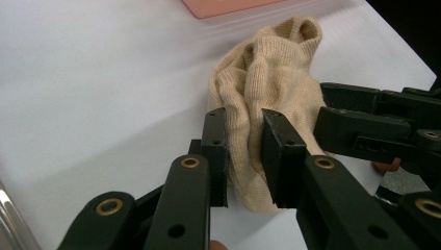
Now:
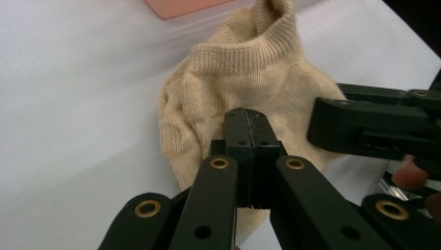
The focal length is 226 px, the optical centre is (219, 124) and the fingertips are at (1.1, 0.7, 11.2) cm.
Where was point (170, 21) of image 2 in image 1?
[204, 20]
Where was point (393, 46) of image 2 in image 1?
[393, 58]
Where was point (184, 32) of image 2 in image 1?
[216, 31]
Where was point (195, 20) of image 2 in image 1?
[224, 21]
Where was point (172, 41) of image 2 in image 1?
[206, 37]
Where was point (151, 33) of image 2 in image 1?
[188, 30]
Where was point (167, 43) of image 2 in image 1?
[202, 39]
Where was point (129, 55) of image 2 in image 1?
[170, 48]
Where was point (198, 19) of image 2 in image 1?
[227, 20]
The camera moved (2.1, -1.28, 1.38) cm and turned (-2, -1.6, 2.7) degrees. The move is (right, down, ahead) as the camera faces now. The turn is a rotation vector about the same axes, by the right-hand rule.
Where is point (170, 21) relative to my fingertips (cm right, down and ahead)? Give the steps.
Same point in image 1: (204, 20)
Lens distortion: small
Corrected for the turn = (204, 20) rotated by (2, 1.6, -2.7) degrees = (205, 11)
Parallax in x = 205 - 170 = 35 px
Pixels from centre = 205 - 219 = -14 px
Depth = (focal length * move right - pixels from centre * move ahead) / parallax = (226 * 2.1 - (-14) * 1.38) / 35 = (474.6 - (-19.32)) / 35 = 493.92 / 35 = 14.1 cm
Right of the camera = (x - centre x) * depth / focal length = (170 - 219) * 14.1 / 226 = -3.1 cm
Down from the camera = (y - centre y) * depth / focal length = (21 - 124) * 14.1 / 226 = -6.4 cm
Offset = (right, down, depth) - fingertips = (-3.1, -6.4, 14.1) - (1.1, 0.7, 11.2) = (-4.2, -7.1, 2.9) cm
Is that point where the fingertips would close? no
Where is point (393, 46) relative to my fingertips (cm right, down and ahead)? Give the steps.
Same point in image 1: (393, 58)
Lens distortion: small
Corrected for the turn = (393, 58) rotated by (2, 1.6, -2.7) degrees = (402, 39)
Parallax in x = 402 - 393 = 9 px, too small to triangulate
Depth by eye ≈ 26.2 cm
Right of the camera ≈ 20.5 cm
Down from the camera ≈ -9.2 cm
Offset = (right, down, depth) - fingertips = (20.5, -9.2, 26.2) - (1.1, 0.7, 11.2) = (19.4, -9.9, 15.0) cm
Is that point where the fingertips would close? no
